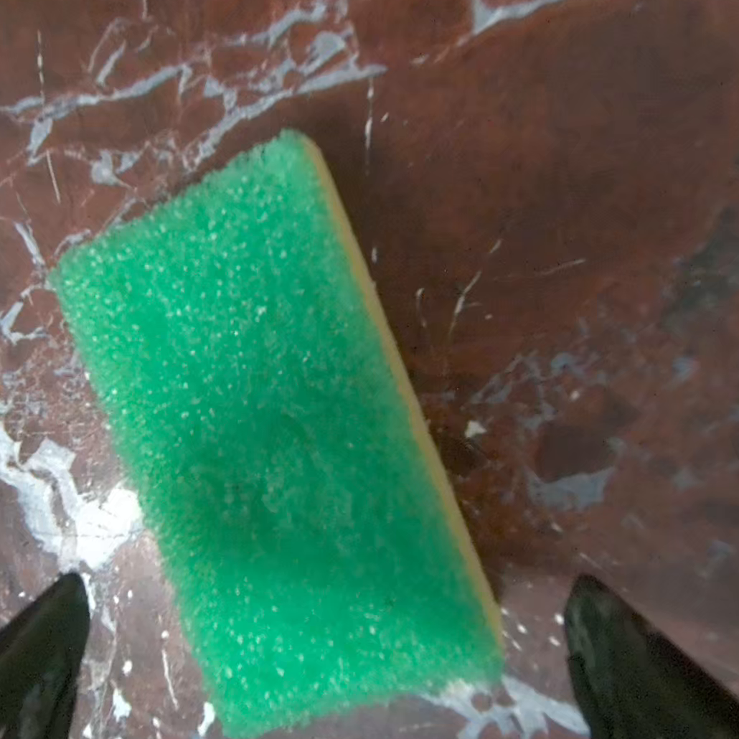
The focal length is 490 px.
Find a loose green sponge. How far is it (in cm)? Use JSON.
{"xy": [269, 424], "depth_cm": 10.7}
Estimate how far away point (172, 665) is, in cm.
14.1
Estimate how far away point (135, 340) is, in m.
0.113
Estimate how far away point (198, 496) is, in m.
0.111
